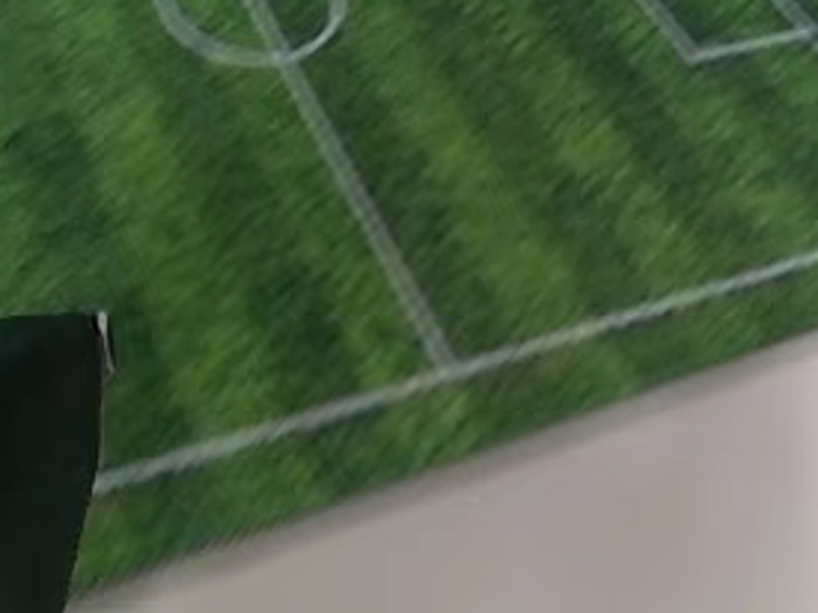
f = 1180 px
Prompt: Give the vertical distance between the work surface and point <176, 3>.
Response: Approx. 0.000 m

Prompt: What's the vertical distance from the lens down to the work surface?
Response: Approx. 0.145 m

